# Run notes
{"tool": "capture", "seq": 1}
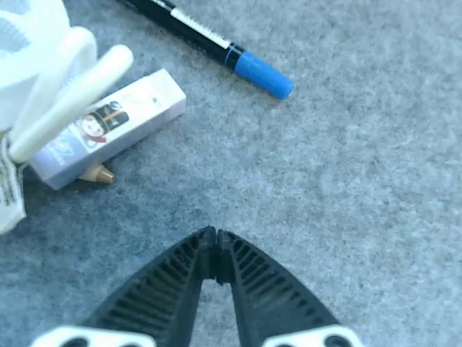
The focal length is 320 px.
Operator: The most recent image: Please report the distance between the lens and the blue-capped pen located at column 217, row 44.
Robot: about 138 mm
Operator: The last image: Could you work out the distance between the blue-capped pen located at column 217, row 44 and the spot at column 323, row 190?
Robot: about 77 mm
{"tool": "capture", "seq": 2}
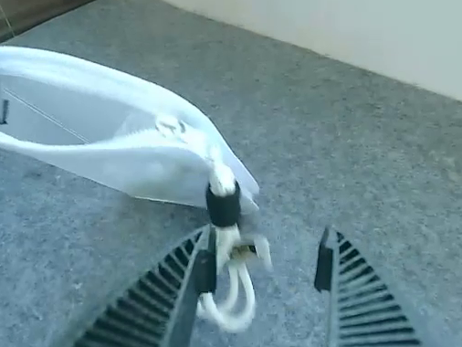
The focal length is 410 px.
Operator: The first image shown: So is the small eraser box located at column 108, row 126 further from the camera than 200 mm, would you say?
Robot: no
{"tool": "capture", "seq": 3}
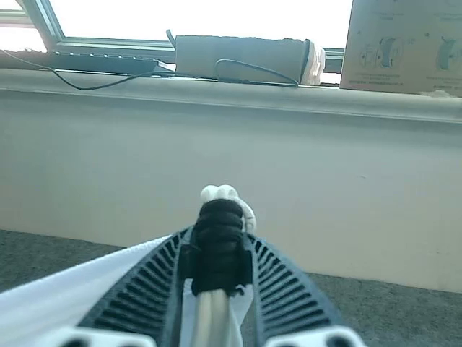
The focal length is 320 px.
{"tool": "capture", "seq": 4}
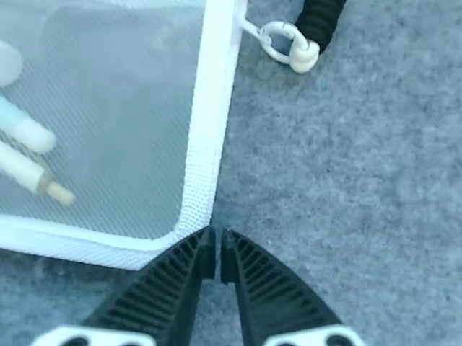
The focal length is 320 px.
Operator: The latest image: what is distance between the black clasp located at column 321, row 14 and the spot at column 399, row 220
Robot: about 92 mm
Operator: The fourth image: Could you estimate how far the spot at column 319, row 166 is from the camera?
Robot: about 141 mm
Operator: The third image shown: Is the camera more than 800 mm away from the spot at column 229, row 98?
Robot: no
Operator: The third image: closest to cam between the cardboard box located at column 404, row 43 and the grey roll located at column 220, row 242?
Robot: the grey roll
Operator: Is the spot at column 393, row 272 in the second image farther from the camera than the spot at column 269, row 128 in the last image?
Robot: yes
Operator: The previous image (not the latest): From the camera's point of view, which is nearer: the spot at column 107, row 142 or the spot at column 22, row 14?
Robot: the spot at column 107, row 142
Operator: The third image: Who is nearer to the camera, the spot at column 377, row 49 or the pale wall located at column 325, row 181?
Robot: the spot at column 377, row 49
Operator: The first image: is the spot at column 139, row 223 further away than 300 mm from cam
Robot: no
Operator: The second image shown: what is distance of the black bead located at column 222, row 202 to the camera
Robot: about 188 mm
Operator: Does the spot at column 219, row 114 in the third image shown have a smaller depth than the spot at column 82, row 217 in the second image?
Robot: no
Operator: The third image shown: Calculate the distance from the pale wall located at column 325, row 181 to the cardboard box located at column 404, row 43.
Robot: about 195 mm
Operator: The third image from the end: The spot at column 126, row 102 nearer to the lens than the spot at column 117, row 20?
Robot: yes
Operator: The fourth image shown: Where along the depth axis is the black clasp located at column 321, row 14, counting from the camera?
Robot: about 137 mm
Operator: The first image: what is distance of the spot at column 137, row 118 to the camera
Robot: about 123 mm
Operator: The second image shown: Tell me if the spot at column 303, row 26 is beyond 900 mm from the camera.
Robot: no
